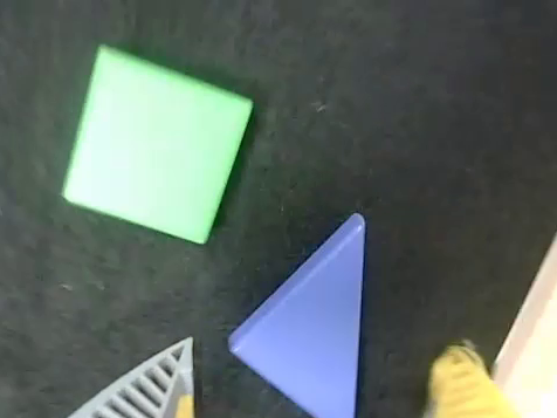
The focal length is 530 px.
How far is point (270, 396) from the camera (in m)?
0.150
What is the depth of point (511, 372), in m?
0.144
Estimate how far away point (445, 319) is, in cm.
14.2
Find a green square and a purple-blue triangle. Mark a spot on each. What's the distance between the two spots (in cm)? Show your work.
Green square: at (157, 143), depth ≈ 11.6 cm
Purple-blue triangle: at (311, 331), depth ≈ 13.7 cm
Difference in the image plane ≈ 5.7 cm
Depth difference = 13.7 - 11.6 = 2.1 cm
Total distance = sqrt(difference in the image plane^2 + depth difference^2) = sqrt(5.7^2 + 2.1^2) = 6.1 cm
